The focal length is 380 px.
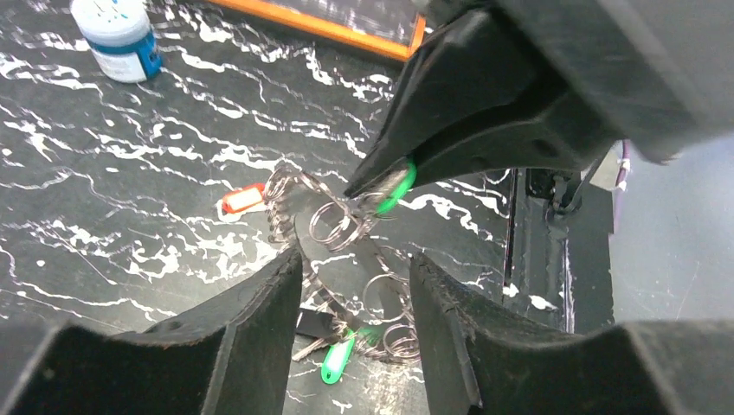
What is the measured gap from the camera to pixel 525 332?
6.8 cm

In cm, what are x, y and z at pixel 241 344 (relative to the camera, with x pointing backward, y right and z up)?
(-7.3, -2.3, -2.6)

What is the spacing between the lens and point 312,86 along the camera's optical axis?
1.515 ft

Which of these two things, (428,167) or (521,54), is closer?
(521,54)

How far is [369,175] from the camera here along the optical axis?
16.9cm

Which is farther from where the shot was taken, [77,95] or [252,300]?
[77,95]

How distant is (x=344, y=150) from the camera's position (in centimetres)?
42.7

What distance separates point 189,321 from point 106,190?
1.144ft

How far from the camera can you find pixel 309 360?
320mm

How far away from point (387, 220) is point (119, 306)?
25.6 centimetres

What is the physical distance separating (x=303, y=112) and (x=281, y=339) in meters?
0.37

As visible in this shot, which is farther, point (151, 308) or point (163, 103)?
point (163, 103)

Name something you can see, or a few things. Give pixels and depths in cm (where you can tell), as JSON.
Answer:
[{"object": "red key", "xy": [242, 199], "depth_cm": 37.2}, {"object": "keyring", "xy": [280, 226]}]

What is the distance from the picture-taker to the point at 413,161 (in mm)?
154

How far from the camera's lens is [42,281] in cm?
30.8

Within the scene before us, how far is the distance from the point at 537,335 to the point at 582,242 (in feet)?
1.41

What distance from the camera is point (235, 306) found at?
0.285 feet

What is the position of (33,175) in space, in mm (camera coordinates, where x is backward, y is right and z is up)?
(-347, -307, 34)
